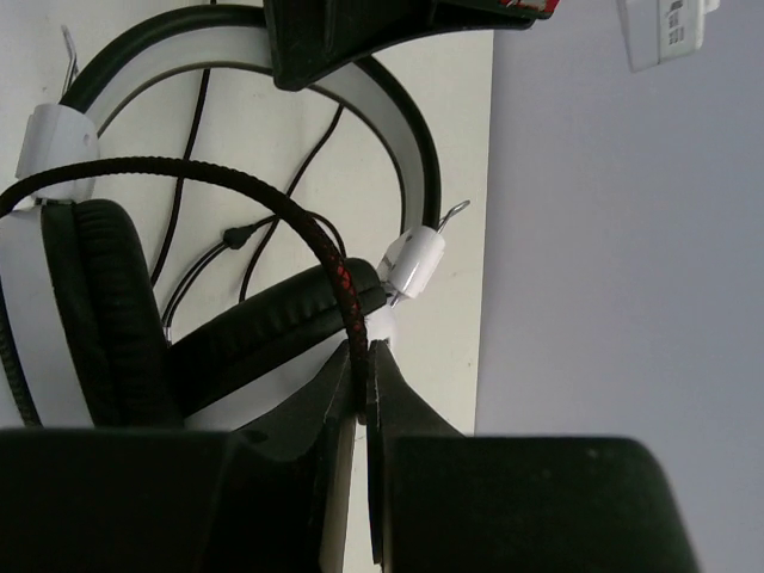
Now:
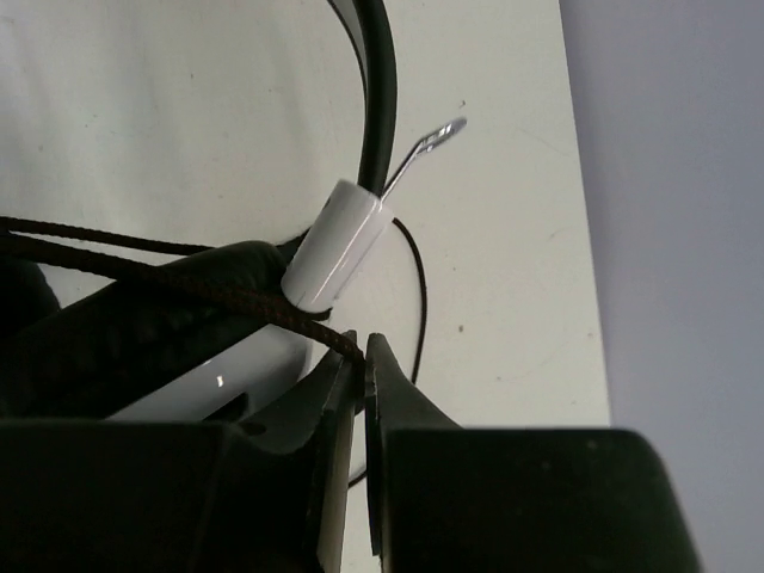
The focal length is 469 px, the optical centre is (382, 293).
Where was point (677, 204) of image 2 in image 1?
[551, 264]
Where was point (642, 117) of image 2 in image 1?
[537, 191]
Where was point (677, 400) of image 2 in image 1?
[528, 423]
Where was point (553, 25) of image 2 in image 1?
[483, 102]
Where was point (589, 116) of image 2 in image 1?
[498, 180]
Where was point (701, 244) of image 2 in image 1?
[563, 298]
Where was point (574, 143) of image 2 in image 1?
[483, 200]
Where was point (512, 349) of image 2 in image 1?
[407, 359]
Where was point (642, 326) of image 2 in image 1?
[512, 359]
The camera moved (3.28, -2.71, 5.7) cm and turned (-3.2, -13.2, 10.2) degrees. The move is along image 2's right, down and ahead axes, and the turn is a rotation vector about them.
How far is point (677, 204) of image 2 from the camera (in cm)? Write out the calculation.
Same point in image 1: (551, 264)
Lens distortion: small
With the camera's turn undone = (551, 264) rotated by (3.2, 13.2, -10.2) degrees = (676, 189)
Parallax in y = 189 - 204 = -15 px
Pixels from centre = 189 - 293 = -104 px
Depth = (focal length * move down - pixels from centre * move ahead) / parallax = (469 * (-2.71) - (-104) * 5.7) / (-15) = (-1270.99 - (-592.8)) / (-15) = -678.19 / (-15) = 45.2 cm
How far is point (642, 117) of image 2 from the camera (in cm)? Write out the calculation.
Same point in image 1: (537, 191)
Lens distortion: small
With the camera's turn undone = (537, 191) rotated by (3.2, 13.2, -10.2) degrees = (646, 111)
Parallax in y = 111 - 117 = -6 px, too small to triangulate
Depth by eye: about 46.5 cm
